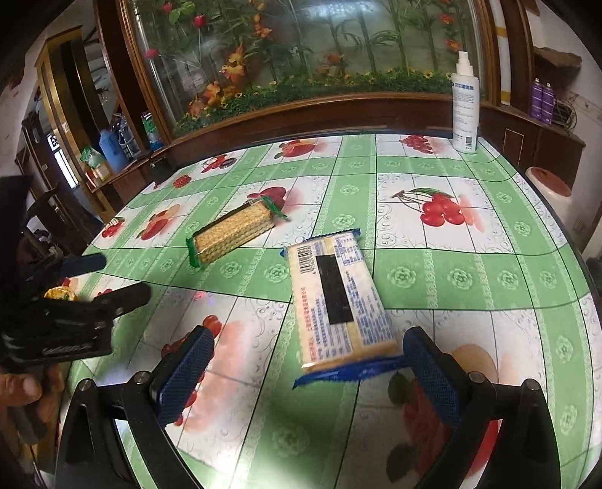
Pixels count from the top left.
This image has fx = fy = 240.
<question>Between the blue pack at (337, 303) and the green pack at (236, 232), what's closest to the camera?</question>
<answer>The blue pack.</answer>
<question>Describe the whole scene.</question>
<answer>A table covered with a green and white fruit-patterned cloth holds two wrapped packs, one with blue ends and one with green ends, and a white bottle stands near the far edge. Black gripper jaws reach in from the bottom, and another dark gripper and part of a hand are visible at the left. Behind the table is a wood-framed panel with plants and flowers, with more bottles and household items off to the sides.</answer>
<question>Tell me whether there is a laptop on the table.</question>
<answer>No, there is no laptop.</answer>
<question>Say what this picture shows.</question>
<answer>The picture shows black gripper jaws in front of a table with a green and white fruit-patterned cloth, on which lie two wrapped packs and a white bottle.</answer>
